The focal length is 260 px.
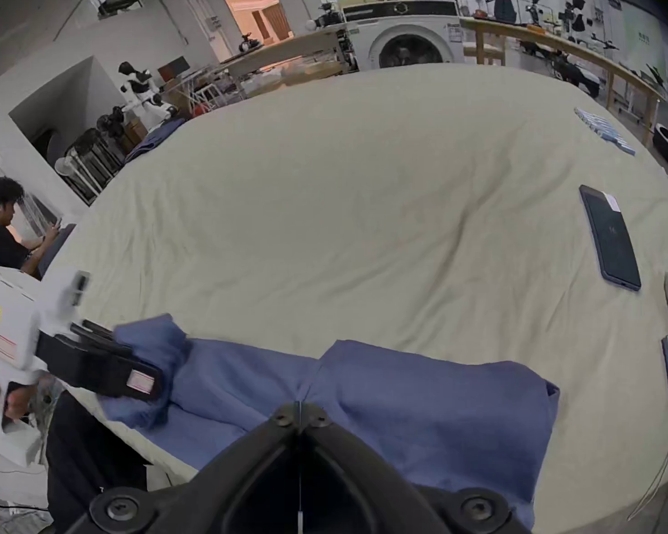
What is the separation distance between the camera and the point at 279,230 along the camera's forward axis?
33.9cm

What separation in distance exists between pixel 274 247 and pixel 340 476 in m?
0.288

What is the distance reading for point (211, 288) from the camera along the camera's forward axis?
0.306 meters

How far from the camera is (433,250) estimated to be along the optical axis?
26.6cm

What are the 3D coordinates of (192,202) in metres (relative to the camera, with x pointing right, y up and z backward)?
(-0.276, 0.136, -0.451)

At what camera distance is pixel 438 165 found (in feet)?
1.141

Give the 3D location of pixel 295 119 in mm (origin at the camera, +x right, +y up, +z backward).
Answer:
(-86, 375, -578)

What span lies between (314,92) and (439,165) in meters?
0.577

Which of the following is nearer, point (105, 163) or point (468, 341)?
point (468, 341)

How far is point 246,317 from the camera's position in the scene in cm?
26.9

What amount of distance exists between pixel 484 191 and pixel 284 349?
313 millimetres

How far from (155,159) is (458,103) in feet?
3.173

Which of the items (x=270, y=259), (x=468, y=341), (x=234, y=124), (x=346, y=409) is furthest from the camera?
(x=234, y=124)

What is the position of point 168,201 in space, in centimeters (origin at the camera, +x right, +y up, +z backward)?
(-36.4, 15.7, -48.7)

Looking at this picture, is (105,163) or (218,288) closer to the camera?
(218,288)

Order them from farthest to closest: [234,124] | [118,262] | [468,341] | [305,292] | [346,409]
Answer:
[234,124]
[118,262]
[305,292]
[468,341]
[346,409]

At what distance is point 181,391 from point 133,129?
5285 millimetres

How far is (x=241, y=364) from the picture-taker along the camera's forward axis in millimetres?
213

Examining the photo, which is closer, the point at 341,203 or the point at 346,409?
the point at 346,409

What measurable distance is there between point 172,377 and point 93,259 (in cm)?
52.4

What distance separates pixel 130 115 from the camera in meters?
3.106

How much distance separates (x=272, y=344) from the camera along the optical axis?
24.3 centimetres

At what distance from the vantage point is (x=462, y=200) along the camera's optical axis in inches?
11.73
